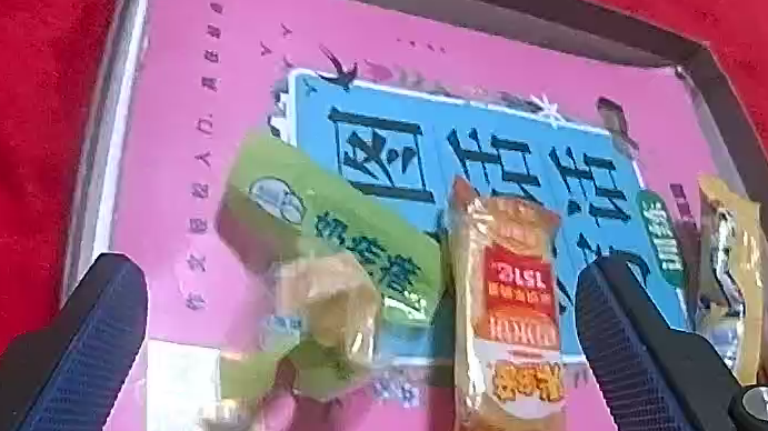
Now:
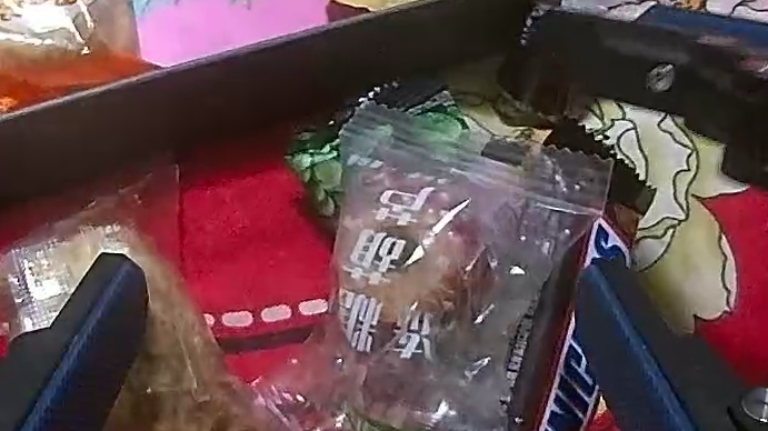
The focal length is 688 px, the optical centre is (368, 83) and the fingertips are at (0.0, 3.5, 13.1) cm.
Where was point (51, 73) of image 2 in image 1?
out of view
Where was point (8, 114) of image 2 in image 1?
out of view
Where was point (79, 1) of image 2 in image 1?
[557, 402]
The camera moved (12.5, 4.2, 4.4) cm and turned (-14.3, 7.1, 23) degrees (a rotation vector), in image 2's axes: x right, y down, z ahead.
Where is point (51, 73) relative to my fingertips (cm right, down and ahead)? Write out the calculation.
In image 1: out of view, so can't triangulate
Estimated depth ≈ 15.2 cm
Right of the camera ≈ -7.6 cm
Down from the camera ≈ -0.2 cm
Offset = (right, down, depth) − fingertips = (-7.6, -0.2, 15.2) − (0.0, 3.5, 13.1) = (-7.6, -3.7, 2.1) cm
Between the fingers? no
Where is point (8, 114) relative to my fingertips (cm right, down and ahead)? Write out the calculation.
In image 1: out of view, so can't triangulate
Estimated depth ≈ 13.0 cm
Right of the camera ≈ -7.5 cm
Down from the camera ≈ 0.7 cm
Offset = (right, down, depth) − fingertips = (-7.5, 0.7, 13.0) − (0.0, 3.5, 13.1) = (-7.5, -2.8, -0.1) cm
Between the fingers? no
